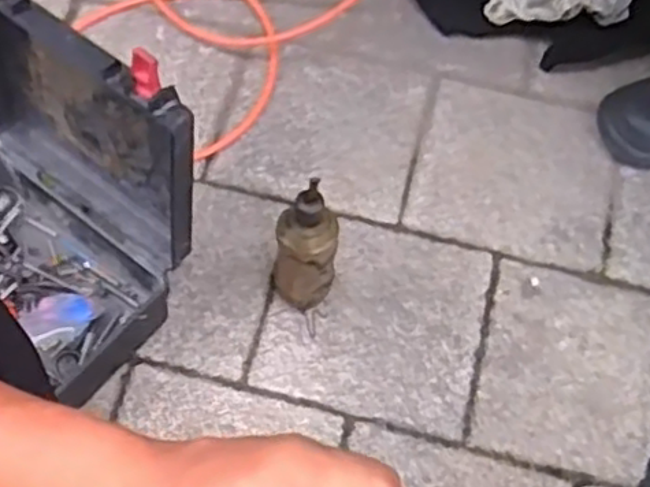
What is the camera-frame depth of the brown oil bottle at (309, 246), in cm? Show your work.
Edge pixels: (312, 178), (301, 311)
Actual span across the line of sight ≈ 14.3 cm
Span in pixels = √((312 − 301)² + (311 − 178)²) = 133 px
Focal length ≈ 820 px
Distance from the camera = focal length × actual span ÷ span in pixels = 820 × 14.3 ÷ 133 = 88.2 cm
